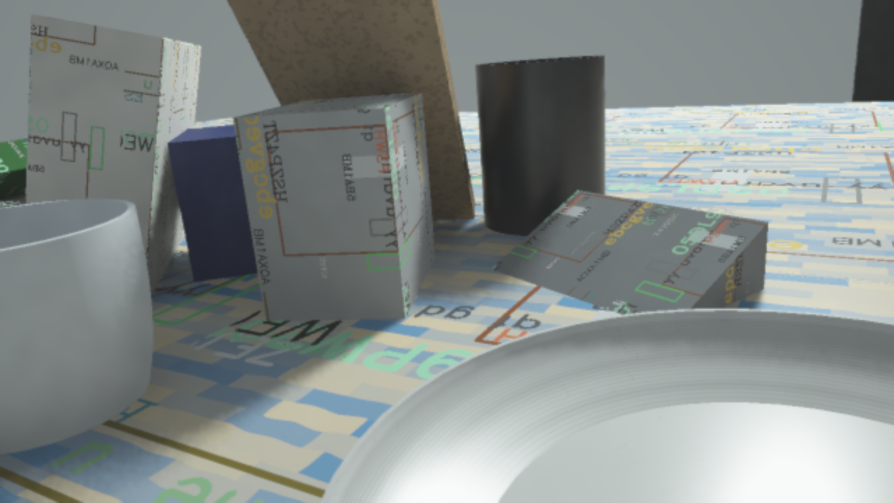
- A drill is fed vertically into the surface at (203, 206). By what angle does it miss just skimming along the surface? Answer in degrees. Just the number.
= 0
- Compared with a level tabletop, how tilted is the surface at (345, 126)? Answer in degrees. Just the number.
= 90
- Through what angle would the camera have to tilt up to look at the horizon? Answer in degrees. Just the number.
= 17
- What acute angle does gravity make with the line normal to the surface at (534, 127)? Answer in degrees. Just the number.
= 90
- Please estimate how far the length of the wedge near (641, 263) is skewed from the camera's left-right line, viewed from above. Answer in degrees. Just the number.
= 55
